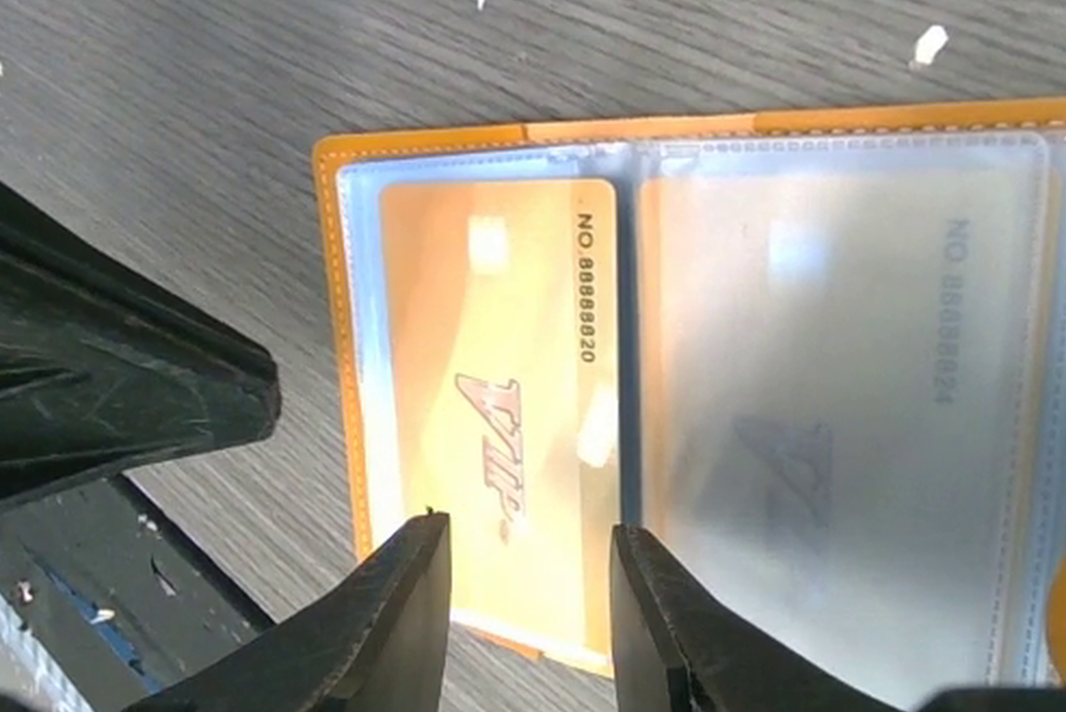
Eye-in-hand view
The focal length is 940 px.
Input: What's the range from the camera to the gold VIP card located at column 498, row 249? [millimeters]
Output: around 165 millimeters
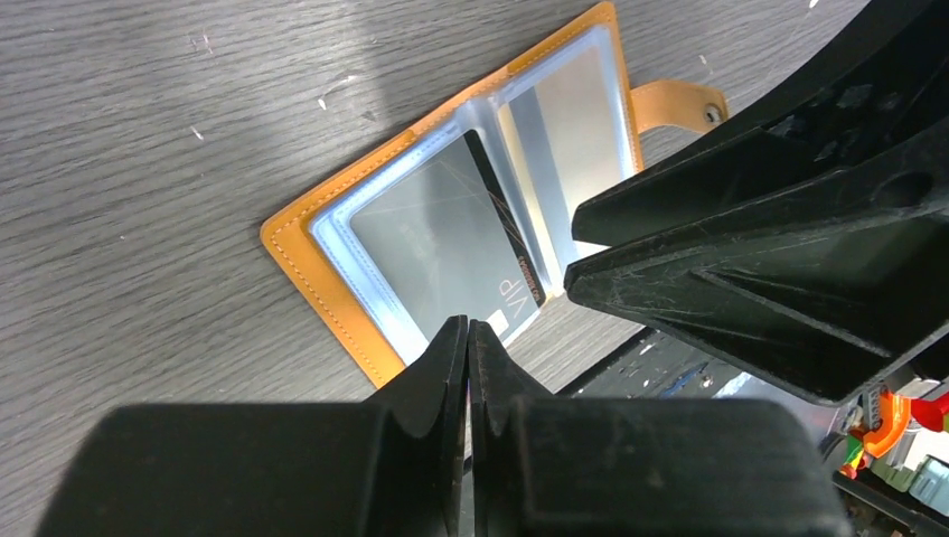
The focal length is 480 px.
Input: What's the range from the camera to the thin credit card? [millimeters]
Output: around 170 millimeters
